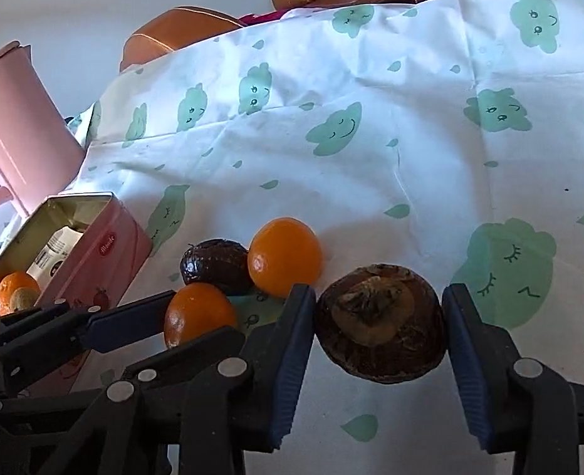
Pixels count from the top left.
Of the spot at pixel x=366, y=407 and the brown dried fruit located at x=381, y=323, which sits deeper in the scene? spot at pixel x=366, y=407
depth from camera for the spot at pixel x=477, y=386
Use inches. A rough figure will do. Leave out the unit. 3
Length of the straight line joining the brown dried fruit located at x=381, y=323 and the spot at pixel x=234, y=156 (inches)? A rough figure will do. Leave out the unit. 9
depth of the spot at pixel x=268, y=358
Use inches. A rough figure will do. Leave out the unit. 3
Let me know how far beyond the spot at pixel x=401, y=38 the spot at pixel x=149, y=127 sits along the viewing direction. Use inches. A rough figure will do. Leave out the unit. 6
